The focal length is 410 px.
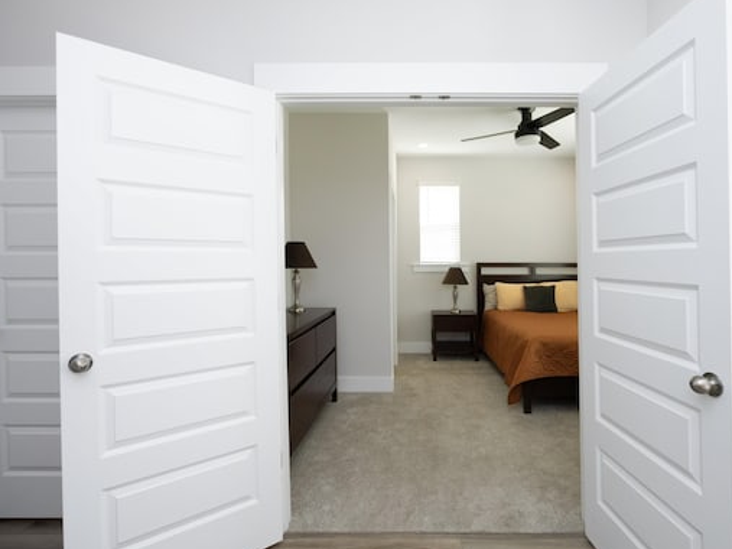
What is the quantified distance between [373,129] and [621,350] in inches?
129

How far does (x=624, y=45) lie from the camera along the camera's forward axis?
5.89ft

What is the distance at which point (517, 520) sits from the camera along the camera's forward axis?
1.93 meters

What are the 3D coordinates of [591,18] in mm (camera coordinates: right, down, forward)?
(1013, -1148, 1804)

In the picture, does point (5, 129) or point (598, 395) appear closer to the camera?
point (598, 395)

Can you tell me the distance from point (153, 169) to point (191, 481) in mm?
1176

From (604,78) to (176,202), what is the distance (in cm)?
171

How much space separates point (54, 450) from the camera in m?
2.03

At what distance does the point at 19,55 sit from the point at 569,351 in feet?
12.8

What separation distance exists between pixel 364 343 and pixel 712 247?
10.8ft

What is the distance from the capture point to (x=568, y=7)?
71.3 inches

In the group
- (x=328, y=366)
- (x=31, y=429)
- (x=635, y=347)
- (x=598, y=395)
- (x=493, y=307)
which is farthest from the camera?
(x=493, y=307)

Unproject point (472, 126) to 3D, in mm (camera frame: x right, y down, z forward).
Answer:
(1209, -1660, 4568)

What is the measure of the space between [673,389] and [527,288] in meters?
4.12

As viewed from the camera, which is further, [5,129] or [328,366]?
[328,366]

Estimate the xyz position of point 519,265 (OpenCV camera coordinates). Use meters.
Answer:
(2.20, -0.13, 5.77)

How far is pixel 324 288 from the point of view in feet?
13.7

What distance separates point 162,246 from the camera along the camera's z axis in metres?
1.54

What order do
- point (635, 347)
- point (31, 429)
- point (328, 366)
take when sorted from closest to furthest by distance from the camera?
point (635, 347) < point (31, 429) < point (328, 366)

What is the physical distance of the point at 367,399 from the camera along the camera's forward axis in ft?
12.7

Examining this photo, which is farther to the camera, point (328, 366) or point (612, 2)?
point (328, 366)

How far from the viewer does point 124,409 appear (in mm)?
1464

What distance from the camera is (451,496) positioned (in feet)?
7.11
